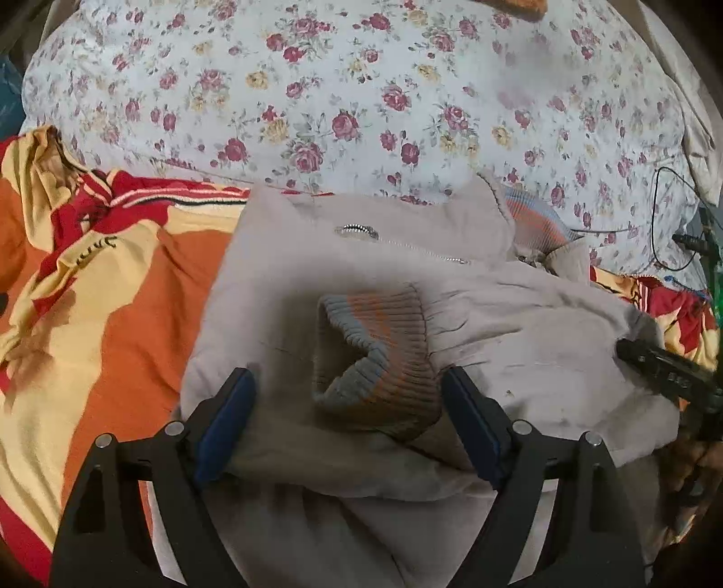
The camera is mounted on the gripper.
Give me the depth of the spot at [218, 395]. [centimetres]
8.6 centimeters

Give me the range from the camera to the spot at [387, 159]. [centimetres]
23.8 centimeters

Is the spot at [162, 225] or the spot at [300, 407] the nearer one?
The spot at [300, 407]

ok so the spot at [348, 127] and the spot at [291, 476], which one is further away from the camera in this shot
The spot at [348, 127]

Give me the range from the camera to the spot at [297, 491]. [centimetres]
8.7 centimeters

